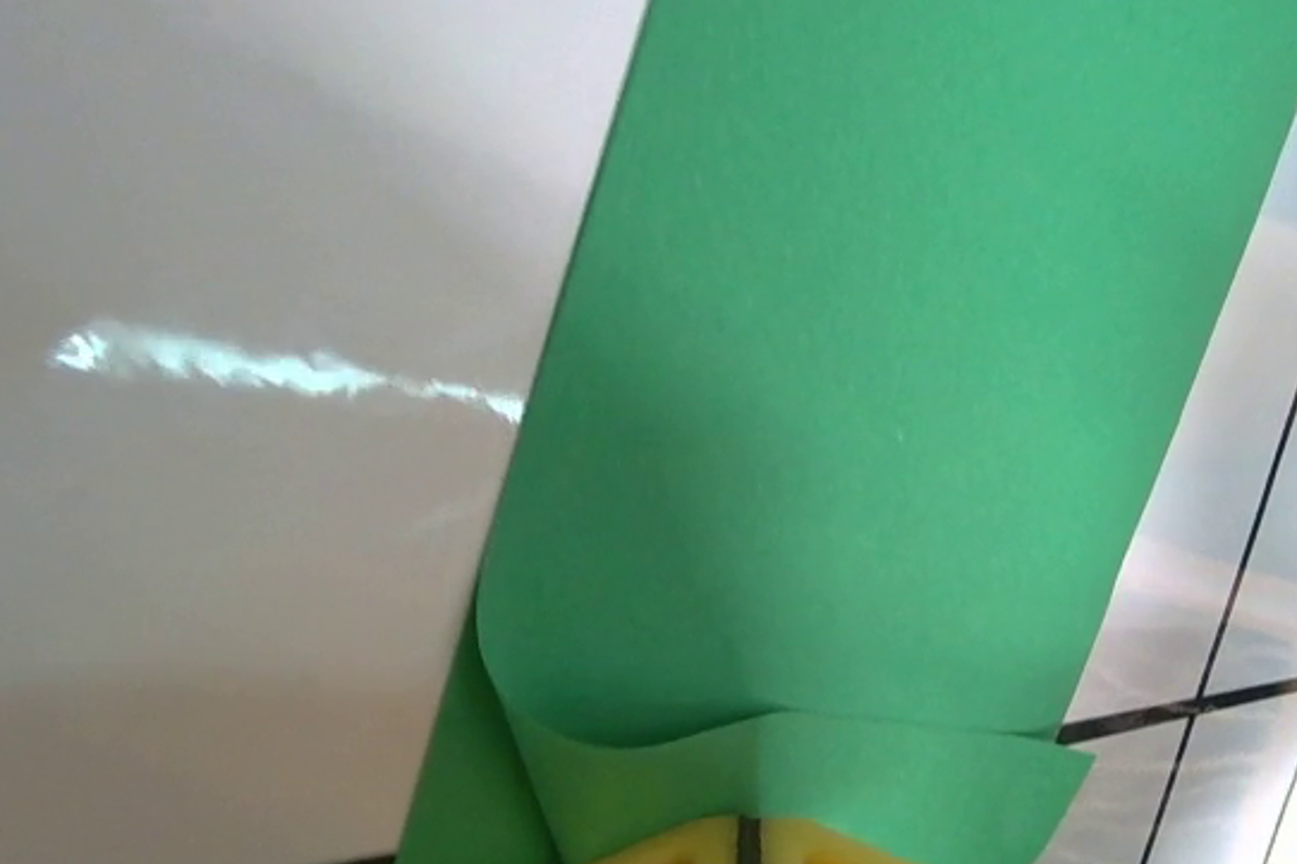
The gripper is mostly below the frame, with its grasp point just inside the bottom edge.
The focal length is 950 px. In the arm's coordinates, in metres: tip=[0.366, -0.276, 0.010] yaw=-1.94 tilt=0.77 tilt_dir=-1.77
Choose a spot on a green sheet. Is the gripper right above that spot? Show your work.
Green sheet: pixel (927, 195)
Going straight down, the gripper lands at: (731, 849)
Error right in the image ≈ 0.023 m
Error up in the image ≈ 0.063 m
Image right, in the arm's axes = (cos(yaw), sin(yaw)) = (cos(-1.94), sin(-1.94)) = (-0.361, -0.933)
Image up, in the arm's axes = (-sin(yaw), cos(yaw)) = (0.933, -0.361)
Move = error right × image right + error up × image up = 0.023 × (-0.361, -0.933) + 0.063 × (0.933, -0.361) = (0.050, -0.044) m
New position = tip + move = (0.366, -0.276) + (0.050, -0.044) = (0.416, -0.320) m
Distance to move = √(0.050² + (-0.044)²) = 0.067 m
Lined up (within 0.02 m)? 0.067 ≥ 0.02, so no
